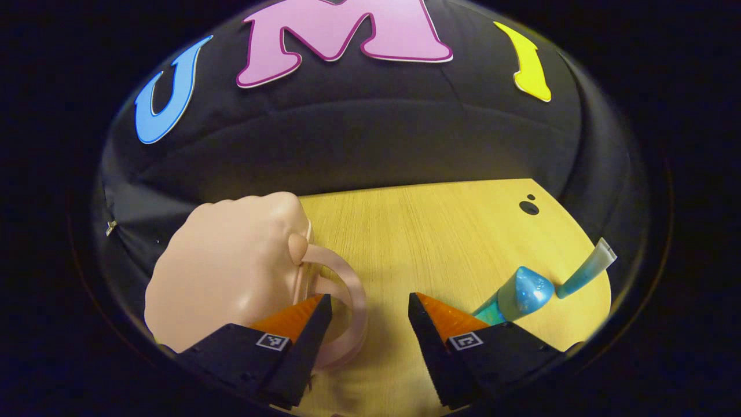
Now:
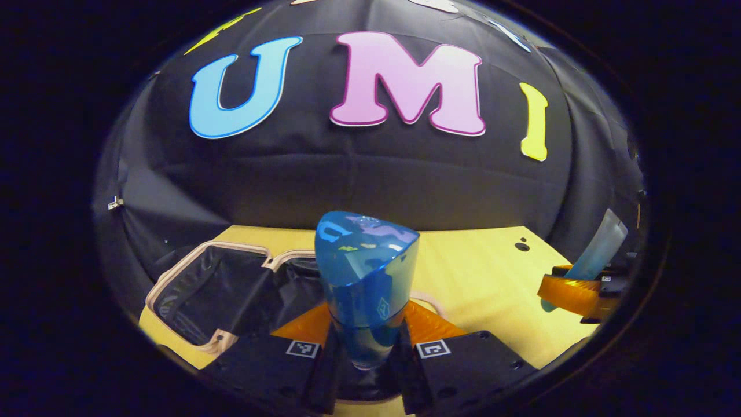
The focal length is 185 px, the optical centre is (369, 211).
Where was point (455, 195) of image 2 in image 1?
[427, 139]
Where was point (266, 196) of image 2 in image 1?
[214, 183]
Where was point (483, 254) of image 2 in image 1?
[476, 217]
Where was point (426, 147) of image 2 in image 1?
[366, 82]
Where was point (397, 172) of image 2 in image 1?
[335, 121]
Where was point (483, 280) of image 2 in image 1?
[475, 255]
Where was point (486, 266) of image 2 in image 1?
[481, 234]
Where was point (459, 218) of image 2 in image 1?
[440, 170]
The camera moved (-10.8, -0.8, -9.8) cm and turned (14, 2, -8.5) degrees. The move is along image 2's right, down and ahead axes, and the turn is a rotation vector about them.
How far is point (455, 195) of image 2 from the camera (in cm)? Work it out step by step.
Same point in image 1: (427, 139)
Lens distortion: too large to triangulate
Depth by eye: about 42.7 cm
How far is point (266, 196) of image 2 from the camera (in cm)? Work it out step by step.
Same point in image 1: (214, 183)
Lens distortion: too large to triangulate
Depth by eye: about 42.4 cm
